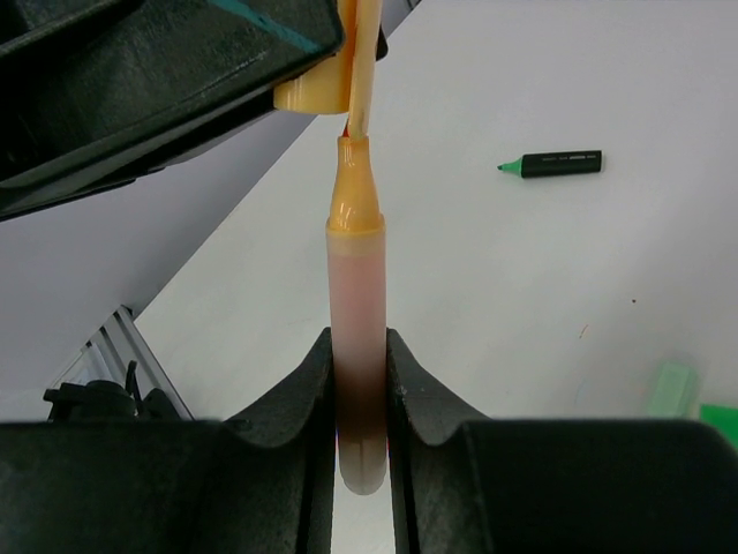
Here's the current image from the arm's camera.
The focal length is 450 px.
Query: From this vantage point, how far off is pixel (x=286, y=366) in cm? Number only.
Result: 48.6
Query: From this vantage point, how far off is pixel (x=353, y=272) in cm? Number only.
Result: 10.5
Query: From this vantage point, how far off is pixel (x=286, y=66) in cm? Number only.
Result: 7.9
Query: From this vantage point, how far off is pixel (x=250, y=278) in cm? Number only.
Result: 58.8
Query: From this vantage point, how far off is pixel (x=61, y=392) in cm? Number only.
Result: 38.1
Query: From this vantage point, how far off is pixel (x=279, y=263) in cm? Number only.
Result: 57.7
